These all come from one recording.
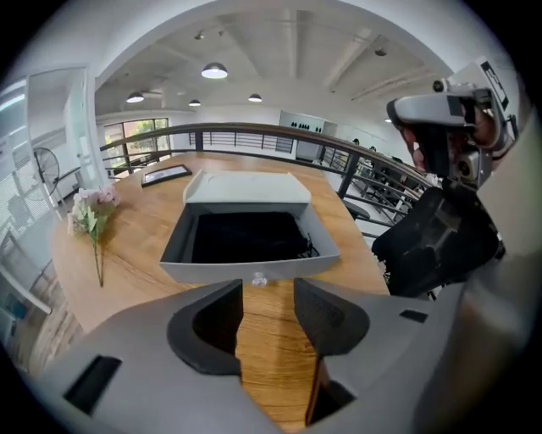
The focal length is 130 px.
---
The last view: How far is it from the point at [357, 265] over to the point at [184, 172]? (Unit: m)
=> 0.622 m.
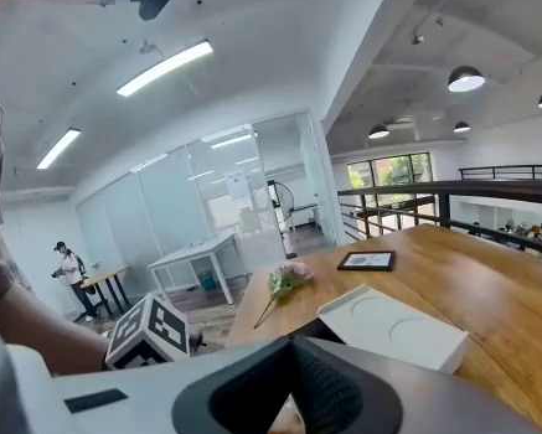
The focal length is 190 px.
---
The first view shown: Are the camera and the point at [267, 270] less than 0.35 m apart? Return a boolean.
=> True
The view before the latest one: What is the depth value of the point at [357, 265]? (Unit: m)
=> 0.211 m.
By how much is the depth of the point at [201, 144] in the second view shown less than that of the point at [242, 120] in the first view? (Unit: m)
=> 2.622 m.
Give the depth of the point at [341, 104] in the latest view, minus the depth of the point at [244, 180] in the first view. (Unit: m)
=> 1.940 m.
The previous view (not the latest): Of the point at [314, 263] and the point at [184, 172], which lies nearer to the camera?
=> The point at [314, 263].
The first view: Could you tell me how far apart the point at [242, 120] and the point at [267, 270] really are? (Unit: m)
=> 7.497 m.
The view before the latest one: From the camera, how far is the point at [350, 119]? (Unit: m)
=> 4.868 m.
